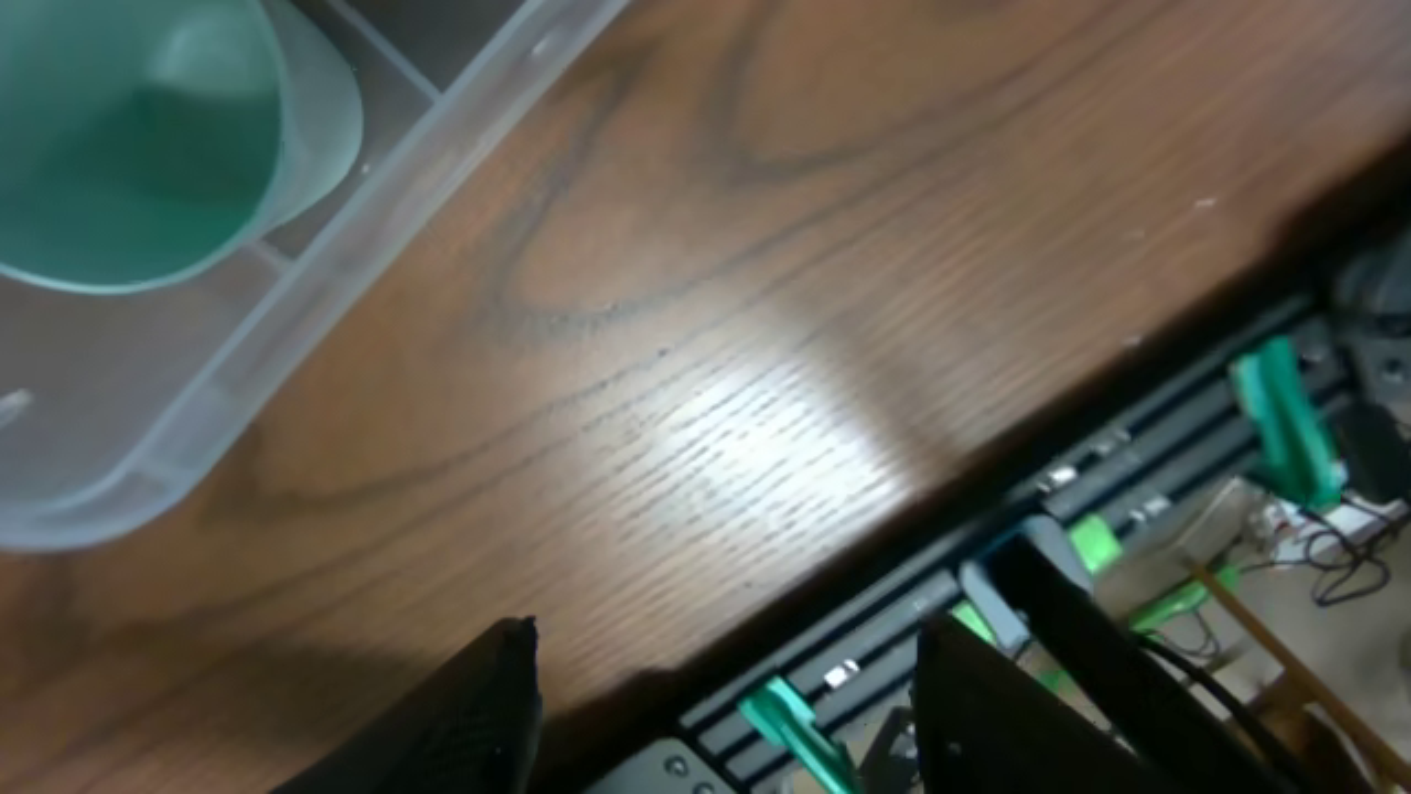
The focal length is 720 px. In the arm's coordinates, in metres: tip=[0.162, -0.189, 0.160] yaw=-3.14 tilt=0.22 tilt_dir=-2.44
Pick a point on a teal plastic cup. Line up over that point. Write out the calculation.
Teal plastic cup: pixel (184, 106)
Going straight down, the gripper lands at: (627, 343)
Gap right in the picture ≈ -0.130 m
Gap up in the picture ≈ 0.076 m
Picture right, in the arm's axes = (cos(yaw), sin(yaw)) = (cos(-3.14), sin(-3.14)) = (-1.000, -0.002)
Picture up, in the arm's axes = (-sin(yaw), cos(yaw)) = (0.002, -1.000)
Move = gap right * picture right + gap up * picture up = -0.130 * (-1.000, -0.002) + 0.076 * (0.002, -1.000) = (0.130, -0.076) m
New position = tip + move = (0.162, -0.189) + (0.130, -0.076) = (0.292, -0.265) m
Distance to move = sqrt(0.130^2 + (-0.076)^2) = 0.151 m
Lined up already (within 0.02 m)? 0.151 >= 0.02, so no
